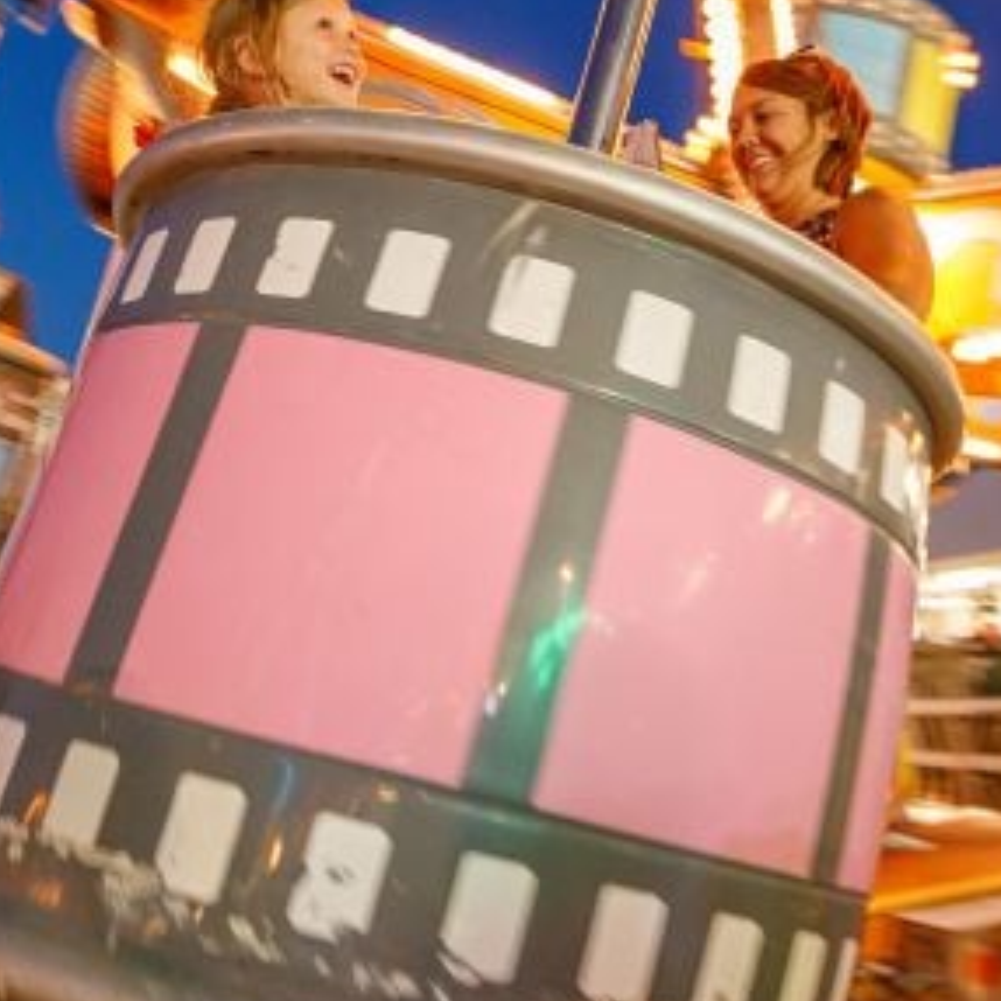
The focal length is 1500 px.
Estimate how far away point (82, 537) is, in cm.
178.7
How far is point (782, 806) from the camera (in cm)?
177.8
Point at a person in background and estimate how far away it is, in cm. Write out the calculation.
Position in the image: (824, 169)
Edge pixels: (750, 64), (922, 316)
Size in the image = √((922 − 750)² + (316 − 64)²) = 305 px
Real size ≈ 53.6 cm
Depth = focal length × real size / size in the image = 1500 × 53.6 / 305 = 263.6 cm
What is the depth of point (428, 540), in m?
1.678
